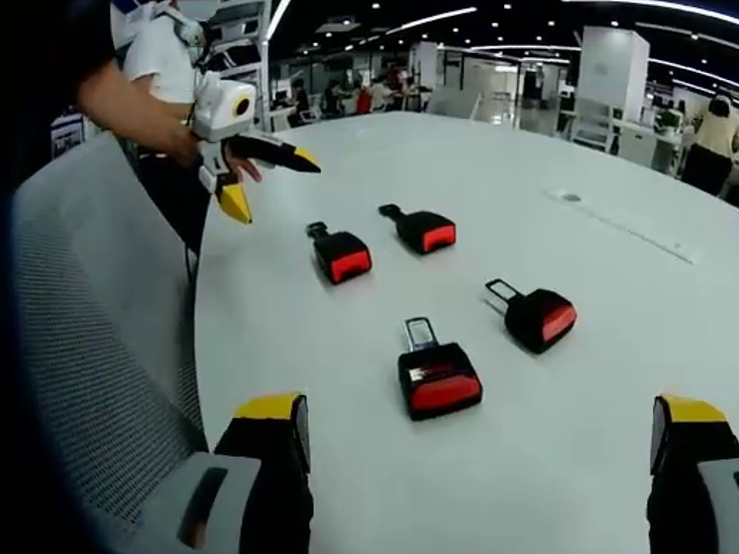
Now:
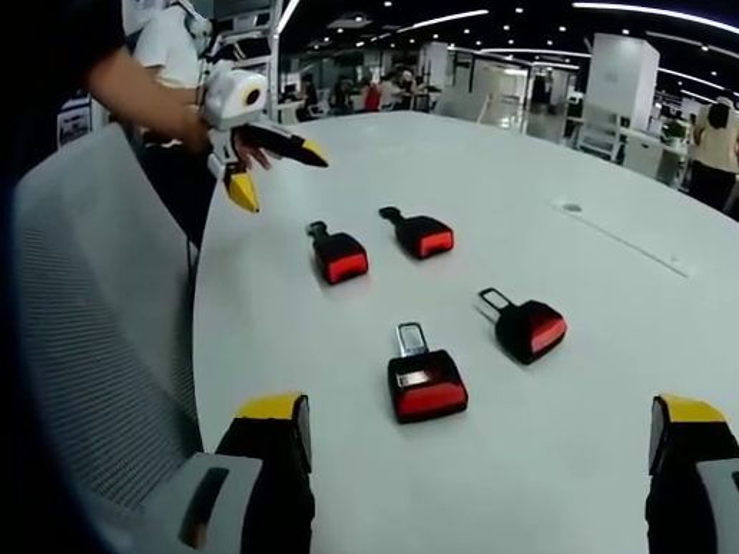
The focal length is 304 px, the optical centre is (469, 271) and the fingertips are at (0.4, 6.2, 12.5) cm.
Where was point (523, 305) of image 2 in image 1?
[531, 294]
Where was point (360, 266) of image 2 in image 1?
[363, 264]
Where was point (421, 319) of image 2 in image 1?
[429, 314]
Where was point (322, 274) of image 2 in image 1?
[325, 273]
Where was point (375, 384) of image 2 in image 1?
[386, 380]
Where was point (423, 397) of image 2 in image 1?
[436, 392]
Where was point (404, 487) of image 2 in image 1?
[419, 483]
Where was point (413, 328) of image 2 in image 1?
[421, 323]
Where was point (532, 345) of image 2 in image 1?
[543, 334]
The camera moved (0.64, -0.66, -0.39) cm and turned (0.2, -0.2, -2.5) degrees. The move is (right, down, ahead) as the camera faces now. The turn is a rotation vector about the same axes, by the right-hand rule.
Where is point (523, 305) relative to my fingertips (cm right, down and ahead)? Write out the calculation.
Match in image 1: (531, 294)
Lens distortion: small
With the camera's turn undone = (531, 294) rotated by (-0.2, 0.2, 2.5) degrees = (531, 298)
Parallax in x = 531 − 523 = 8 px, too small to triangulate
Depth ≈ 27.6 cm
Right of the camera = (x − centre x) × depth / focal length = (523 − 469) × 27.6 / 304 = 4.9 cm
Down from the camera = (y − centre y) × depth / focal length = (305 − 271) × 27.6 / 304 = 3.1 cm
Offset = (right, down, depth) − fingertips = (4.9, 3.1, 27.6) − (0.4, 6.2, 12.5) = (4.5, -3.1, 15.1) cm
If I closed now, would that point be between the fingertips? no
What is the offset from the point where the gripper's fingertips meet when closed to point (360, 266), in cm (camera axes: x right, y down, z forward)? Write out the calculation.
Match in image 1: (363, 264)
Lens distortion: small
With the camera's turn undone = (363, 264) rotated by (-0.2, 0.2, 2.5) degrees = (365, 260)
Parallax in y = 260 − 266 = -6 px, too small to triangulate
Depth ≈ 31.7 cm
Right of the camera ≈ -12.0 cm
Down from the camera ≈ -0.5 cm
Offset = (right, down, depth) − fingertips = (-12.0, -0.5, 31.7) − (0.4, 6.2, 12.5) = (-12.4, -6.7, 19.2) cm
If I closed now, would that point be between the fingertips? no
